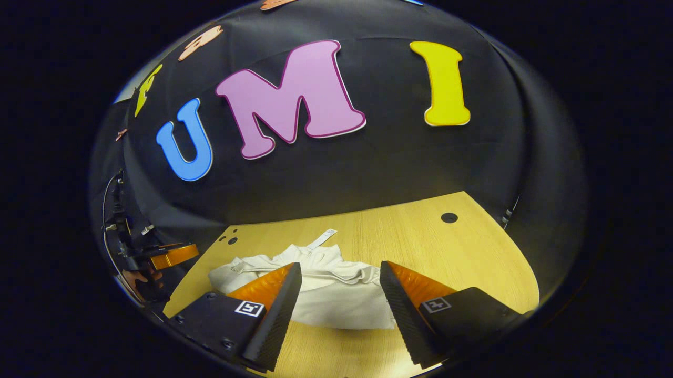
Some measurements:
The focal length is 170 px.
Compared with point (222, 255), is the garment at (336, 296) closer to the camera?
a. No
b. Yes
b. Yes

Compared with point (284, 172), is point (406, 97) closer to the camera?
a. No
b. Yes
b. Yes

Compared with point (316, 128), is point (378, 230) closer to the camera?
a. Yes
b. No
b. No

